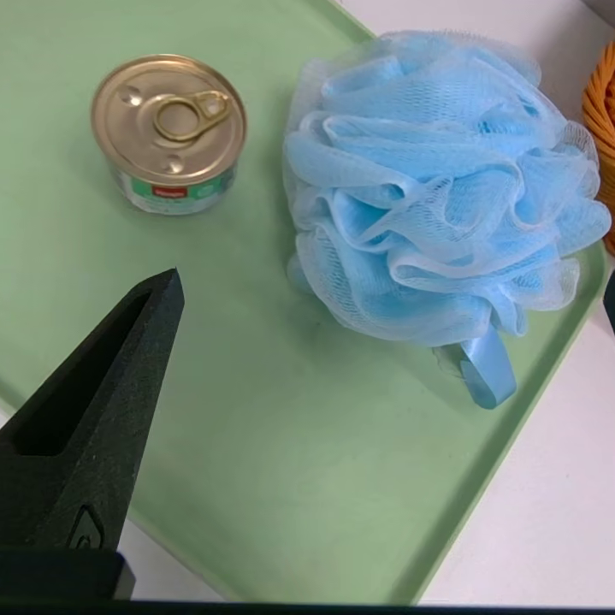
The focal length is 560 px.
1. Let's figure out how wide the small squat round tin can at 170,126 is. (Unit: inches) Answer in a sentence.
To fit around the small squat round tin can at 170,126, the fingers should spread 2.5 in.
